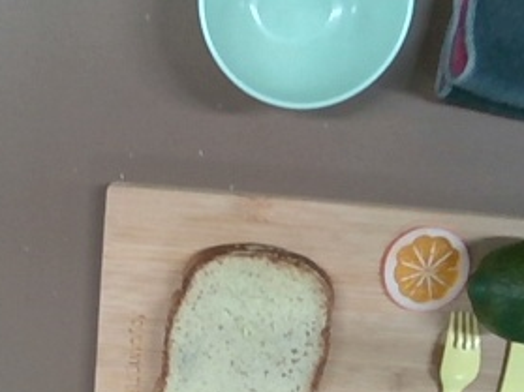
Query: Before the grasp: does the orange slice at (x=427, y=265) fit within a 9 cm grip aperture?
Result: yes
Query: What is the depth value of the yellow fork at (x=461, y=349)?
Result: approx. 48.7 cm
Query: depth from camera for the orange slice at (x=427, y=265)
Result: approx. 47.8 cm
